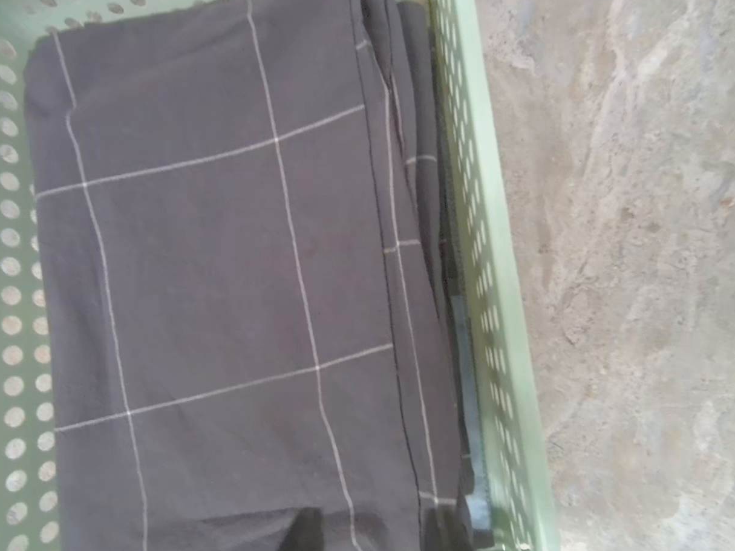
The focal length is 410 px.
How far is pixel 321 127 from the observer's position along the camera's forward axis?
178mm

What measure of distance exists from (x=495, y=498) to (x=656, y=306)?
11.6 centimetres

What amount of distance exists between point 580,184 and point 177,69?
0.665 ft

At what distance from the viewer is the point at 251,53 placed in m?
0.19

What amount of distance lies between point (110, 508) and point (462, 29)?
0.23m

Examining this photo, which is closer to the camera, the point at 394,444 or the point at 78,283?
the point at 394,444

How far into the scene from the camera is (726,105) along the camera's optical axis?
0.20 m

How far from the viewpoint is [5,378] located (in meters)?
0.20

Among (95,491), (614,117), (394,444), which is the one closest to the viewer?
(394,444)

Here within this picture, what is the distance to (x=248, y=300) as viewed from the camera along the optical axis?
179 mm

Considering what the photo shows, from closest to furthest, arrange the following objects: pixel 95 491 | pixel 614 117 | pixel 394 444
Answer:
pixel 394 444
pixel 95 491
pixel 614 117

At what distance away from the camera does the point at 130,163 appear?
193mm

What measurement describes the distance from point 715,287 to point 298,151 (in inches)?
7.95

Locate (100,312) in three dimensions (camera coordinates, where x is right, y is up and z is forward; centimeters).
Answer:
(-12.4, -1.7, 19.1)

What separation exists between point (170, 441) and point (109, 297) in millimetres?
68

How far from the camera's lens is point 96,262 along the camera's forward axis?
193 mm

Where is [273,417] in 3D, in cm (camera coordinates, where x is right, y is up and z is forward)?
(-4.0, -5.6, 17.2)

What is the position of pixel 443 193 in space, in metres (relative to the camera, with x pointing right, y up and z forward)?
(0.038, 0.038, 0.205)

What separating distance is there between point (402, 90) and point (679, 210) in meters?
0.14

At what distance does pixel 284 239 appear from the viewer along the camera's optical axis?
0.585ft

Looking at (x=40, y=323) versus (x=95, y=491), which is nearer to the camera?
(x=95, y=491)

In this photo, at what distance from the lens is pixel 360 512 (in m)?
0.17

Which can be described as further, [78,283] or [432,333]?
[78,283]
